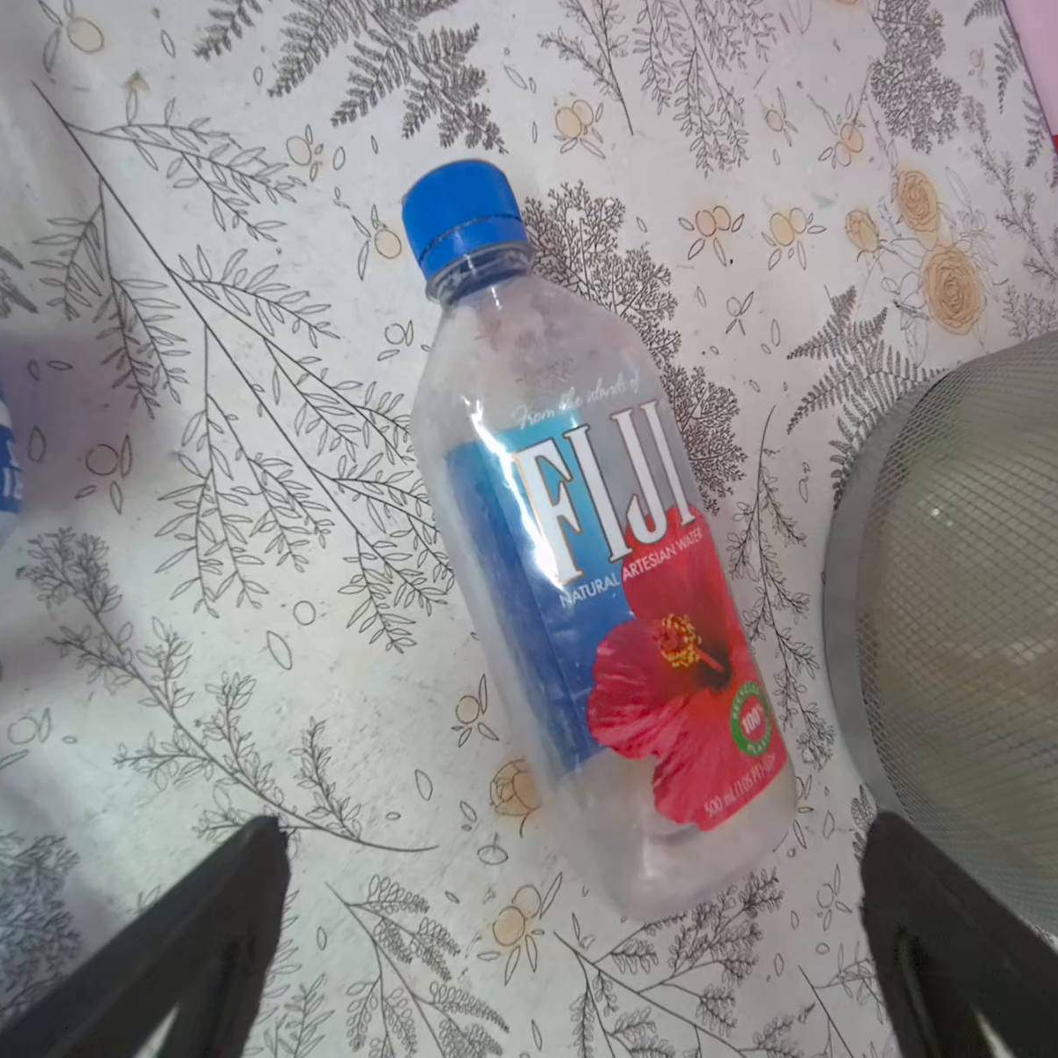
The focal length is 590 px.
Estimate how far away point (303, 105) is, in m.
0.179
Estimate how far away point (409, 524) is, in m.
0.183
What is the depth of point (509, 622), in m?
0.140
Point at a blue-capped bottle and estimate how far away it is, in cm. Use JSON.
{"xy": [580, 545], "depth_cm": 13.2}
